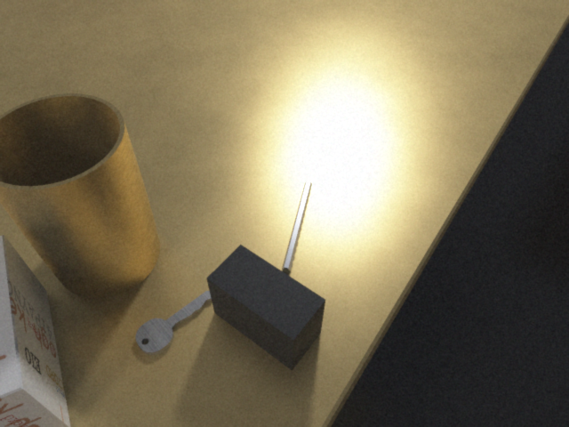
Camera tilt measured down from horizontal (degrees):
50
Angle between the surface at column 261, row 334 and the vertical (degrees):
0
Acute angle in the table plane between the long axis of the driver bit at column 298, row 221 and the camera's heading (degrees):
12
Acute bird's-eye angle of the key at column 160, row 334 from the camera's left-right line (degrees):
42
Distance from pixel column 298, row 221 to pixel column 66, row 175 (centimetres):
15.0
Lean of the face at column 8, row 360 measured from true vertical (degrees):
90
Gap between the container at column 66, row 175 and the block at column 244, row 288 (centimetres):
5.0
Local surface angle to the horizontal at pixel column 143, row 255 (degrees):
88
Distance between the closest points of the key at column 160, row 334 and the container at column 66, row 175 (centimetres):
2.8
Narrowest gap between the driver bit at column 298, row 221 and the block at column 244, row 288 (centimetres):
2.0
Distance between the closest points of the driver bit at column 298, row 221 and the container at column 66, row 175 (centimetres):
8.1
